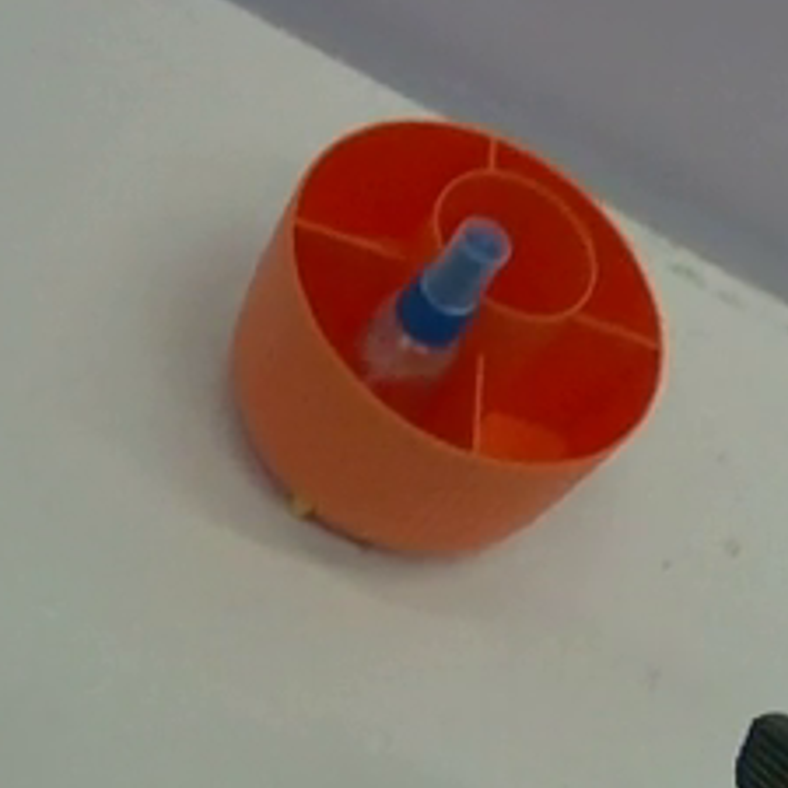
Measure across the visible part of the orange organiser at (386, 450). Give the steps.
True size ≈ 14.8 cm
Edges: (263, 259), (623, 439)
Size in pixels = √((623 - 263)² + (439 - 259)²) = 402 px
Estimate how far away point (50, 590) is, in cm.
47.4
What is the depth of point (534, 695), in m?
0.533
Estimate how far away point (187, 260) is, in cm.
55.7
